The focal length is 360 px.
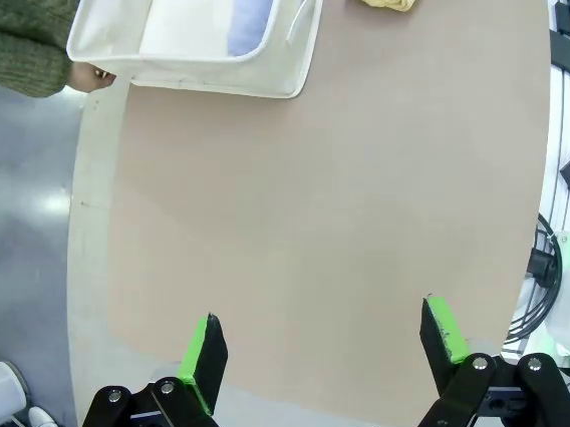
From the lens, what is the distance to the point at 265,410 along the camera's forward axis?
141.7 cm

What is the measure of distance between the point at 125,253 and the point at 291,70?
1.194 feet

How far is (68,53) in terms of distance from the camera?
0.373 metres

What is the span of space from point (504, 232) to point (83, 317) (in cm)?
193.4

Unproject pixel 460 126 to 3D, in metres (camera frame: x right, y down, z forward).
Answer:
(0.210, -0.104, 0.394)

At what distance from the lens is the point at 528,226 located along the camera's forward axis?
1.240 feet

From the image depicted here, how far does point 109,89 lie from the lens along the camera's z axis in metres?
1.578

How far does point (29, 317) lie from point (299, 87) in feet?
7.629

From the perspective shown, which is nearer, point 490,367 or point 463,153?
point 490,367

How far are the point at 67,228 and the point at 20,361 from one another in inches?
49.37

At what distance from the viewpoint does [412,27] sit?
399 mm

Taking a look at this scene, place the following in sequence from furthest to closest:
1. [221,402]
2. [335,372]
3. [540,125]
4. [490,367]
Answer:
[221,402] → [335,372] → [540,125] → [490,367]

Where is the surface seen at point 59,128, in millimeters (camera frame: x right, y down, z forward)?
(-1227, -462, 1683)

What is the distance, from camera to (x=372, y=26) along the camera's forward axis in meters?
0.411

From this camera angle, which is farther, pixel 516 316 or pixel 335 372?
pixel 516 316

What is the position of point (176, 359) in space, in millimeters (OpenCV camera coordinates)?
(-169, 227, 517)

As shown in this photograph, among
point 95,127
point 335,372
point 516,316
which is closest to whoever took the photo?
point 335,372

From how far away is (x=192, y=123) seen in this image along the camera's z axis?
0.484 meters

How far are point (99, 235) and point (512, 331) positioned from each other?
169.4 centimetres

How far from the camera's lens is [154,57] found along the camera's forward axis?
0.339 meters

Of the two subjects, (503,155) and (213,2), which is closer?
(503,155)

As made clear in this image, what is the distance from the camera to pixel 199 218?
1.606 feet

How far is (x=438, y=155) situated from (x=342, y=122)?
12.3 cm
